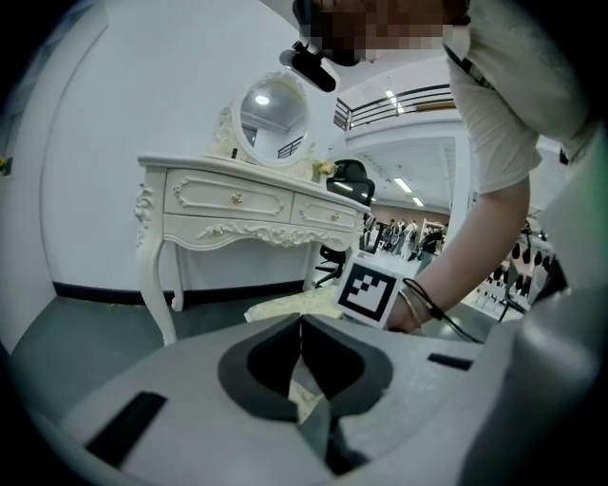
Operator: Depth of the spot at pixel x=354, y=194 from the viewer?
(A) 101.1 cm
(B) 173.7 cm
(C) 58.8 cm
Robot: (A)
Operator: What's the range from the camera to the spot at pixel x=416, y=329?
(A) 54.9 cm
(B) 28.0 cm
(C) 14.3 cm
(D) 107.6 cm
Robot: (C)
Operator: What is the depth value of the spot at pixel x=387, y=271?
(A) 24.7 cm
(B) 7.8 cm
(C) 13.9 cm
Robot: (C)
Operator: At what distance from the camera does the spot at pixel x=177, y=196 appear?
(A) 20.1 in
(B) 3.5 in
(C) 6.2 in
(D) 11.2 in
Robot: (D)
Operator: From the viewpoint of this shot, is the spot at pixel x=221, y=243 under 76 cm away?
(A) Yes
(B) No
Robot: (A)
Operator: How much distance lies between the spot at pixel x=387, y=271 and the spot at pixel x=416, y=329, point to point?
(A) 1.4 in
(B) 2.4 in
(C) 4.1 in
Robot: (C)
